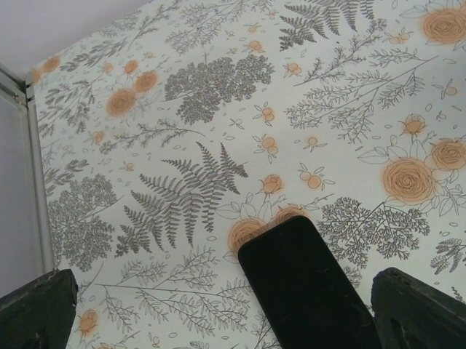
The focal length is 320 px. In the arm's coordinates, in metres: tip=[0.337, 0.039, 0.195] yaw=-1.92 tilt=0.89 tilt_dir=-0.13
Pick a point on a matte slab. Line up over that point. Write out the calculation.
Matte slab: pixel (303, 283)
Going straight down, the gripper lands at: (282, 303)
Gap right in the picture ≈ 0.018 m
Gap up in the picture ≈ 0.015 m
Picture right, in the arm's axes = (cos(yaw), sin(yaw)) = (cos(-1.92), sin(-1.92)) = (-0.342, -0.940)
Picture up, in the arm's axes = (-sin(yaw), cos(yaw)) = (0.940, -0.342)
Move = gap right × picture right + gap up × picture up = 0.018 × (-0.342, -0.940) + 0.015 × (0.940, -0.342) = (0.008, -0.022) m
Goal = tip + move = (0.337, 0.039) + (0.008, -0.022) = (0.345, 0.017) m
Length of the move = √(0.008² + (-0.022)²) = 0.023 m
Lined up already (within 0.02 m)? 0.023 ≥ 0.02, so no
